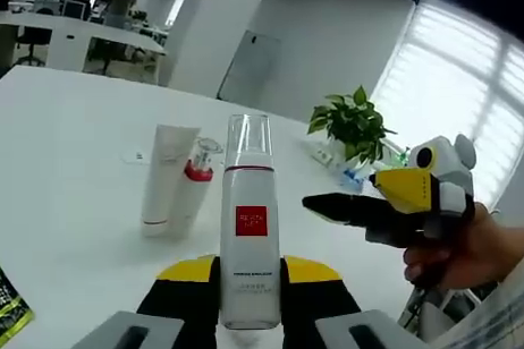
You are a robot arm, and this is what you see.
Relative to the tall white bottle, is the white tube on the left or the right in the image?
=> Left
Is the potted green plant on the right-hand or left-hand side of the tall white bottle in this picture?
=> Right
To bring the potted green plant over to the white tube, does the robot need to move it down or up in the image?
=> Down
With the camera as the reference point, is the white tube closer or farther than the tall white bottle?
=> Farther
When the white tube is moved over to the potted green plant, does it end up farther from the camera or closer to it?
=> Farther
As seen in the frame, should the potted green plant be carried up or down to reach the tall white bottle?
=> Down
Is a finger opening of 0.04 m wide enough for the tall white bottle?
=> Yes
